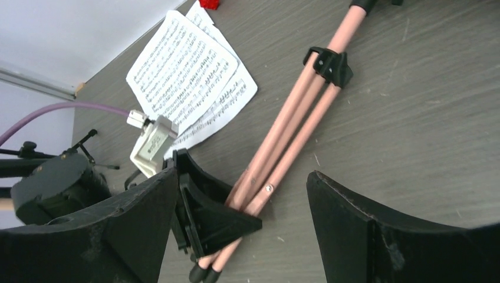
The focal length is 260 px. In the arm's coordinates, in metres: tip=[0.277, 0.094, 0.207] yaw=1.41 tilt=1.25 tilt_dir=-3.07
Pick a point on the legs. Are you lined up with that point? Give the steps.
Legs: at (295, 112)
Going straight down, the gripper lands at: (338, 199)
Error right in the picture: about -0.020 m
Error up in the picture: about 0.095 m
Picture right, in the arm's axes = (cos(yaw), sin(yaw)) = (cos(1.41), sin(1.41)) = (0.160, 0.987)
Picture up, in the arm's axes = (-sin(yaw), cos(yaw)) = (-0.987, 0.160)
Move = error right * picture right + error up * picture up = -0.020 * (0.160, 0.987) + 0.095 * (-0.987, 0.160) = (-0.097, -0.005) m
Target = tip + move = (0.277, 0.094) + (-0.097, -0.005) = (0.180, 0.089) m
Distance to move = sqrt((-0.097)^2 + (-0.005)^2) = 0.097 m
Lined up (within 0.02 m)? 0.097 >= 0.02, so no
